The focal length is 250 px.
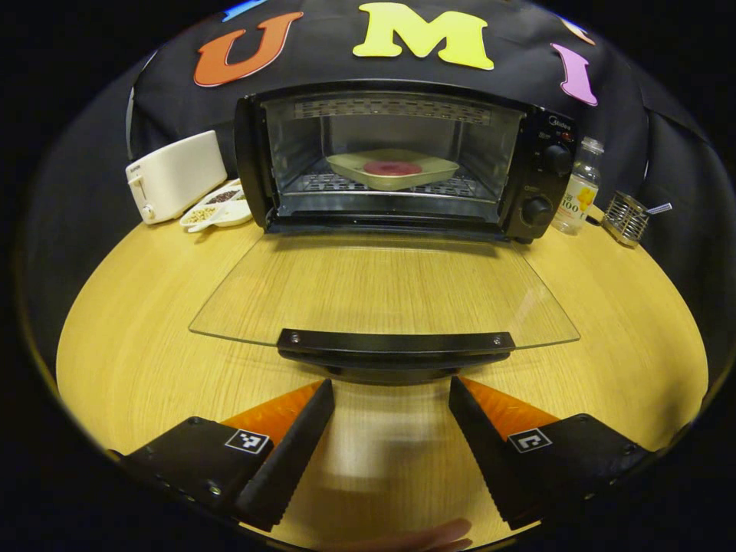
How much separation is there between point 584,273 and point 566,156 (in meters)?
0.169

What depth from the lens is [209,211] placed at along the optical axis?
1.106ft

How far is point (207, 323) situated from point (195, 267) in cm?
11.2

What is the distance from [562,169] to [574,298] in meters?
0.153

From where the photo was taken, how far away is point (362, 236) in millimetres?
284

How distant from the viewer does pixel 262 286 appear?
0.226 metres

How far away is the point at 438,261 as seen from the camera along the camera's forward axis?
0.242 m

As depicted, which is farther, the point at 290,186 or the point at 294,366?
the point at 290,186

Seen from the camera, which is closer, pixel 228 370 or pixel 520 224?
pixel 228 370

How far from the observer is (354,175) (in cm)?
27.7

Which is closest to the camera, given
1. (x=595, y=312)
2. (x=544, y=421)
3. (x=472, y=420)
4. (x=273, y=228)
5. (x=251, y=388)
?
(x=544, y=421)

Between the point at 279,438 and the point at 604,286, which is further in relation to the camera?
the point at 604,286

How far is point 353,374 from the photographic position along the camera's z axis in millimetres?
141

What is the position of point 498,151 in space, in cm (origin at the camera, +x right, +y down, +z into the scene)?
(13.3, -15.1, 20.0)

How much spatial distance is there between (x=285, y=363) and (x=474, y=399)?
12.9cm

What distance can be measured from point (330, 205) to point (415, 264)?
123 millimetres

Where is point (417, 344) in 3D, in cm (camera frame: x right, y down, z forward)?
(2.6, 4.2, 12.6)

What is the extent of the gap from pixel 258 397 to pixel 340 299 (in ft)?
0.374

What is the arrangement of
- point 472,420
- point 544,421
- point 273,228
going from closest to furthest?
point 544,421 < point 472,420 < point 273,228

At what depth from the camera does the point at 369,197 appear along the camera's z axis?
264mm

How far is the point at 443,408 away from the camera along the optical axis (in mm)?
132

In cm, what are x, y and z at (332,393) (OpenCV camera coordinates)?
(-2.4, 8.4, 13.7)

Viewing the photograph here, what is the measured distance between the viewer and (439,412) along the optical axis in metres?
0.131
